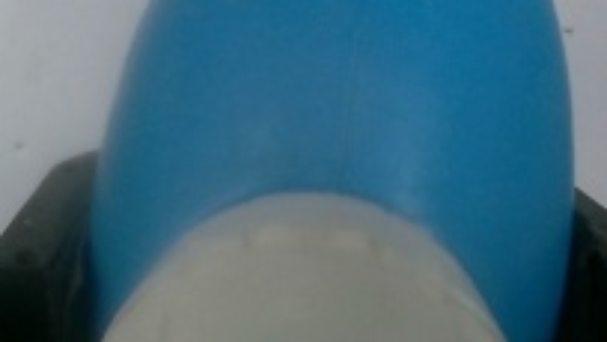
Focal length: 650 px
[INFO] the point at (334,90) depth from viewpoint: 7 centimetres
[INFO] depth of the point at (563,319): 9 centimetres
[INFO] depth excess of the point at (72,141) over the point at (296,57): 27 centimetres
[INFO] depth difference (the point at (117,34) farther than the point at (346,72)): 25 centimetres
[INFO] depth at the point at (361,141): 7 centimetres
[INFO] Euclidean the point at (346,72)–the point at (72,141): 30 centimetres
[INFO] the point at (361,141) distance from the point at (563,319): 4 centimetres
